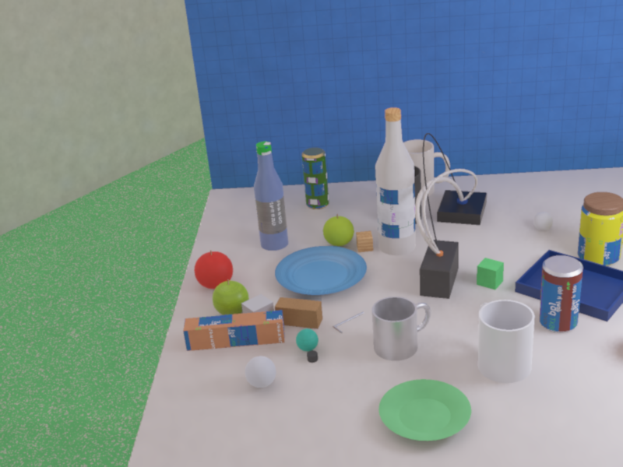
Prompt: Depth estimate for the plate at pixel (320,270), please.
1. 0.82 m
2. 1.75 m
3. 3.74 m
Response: 2. 1.75 m

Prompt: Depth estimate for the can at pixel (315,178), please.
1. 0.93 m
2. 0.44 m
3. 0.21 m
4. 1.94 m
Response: 4. 1.94 m

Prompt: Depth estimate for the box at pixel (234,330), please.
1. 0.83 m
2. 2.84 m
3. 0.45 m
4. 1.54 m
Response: 4. 1.54 m

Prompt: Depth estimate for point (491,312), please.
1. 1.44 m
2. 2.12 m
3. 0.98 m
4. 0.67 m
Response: 1. 1.44 m

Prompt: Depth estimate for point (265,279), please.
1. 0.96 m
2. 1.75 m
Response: 2. 1.75 m

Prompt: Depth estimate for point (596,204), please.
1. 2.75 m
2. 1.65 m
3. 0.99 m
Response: 2. 1.65 m

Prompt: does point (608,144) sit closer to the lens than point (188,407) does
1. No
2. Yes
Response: 1. No

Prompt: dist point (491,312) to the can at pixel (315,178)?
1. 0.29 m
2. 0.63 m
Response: 2. 0.63 m

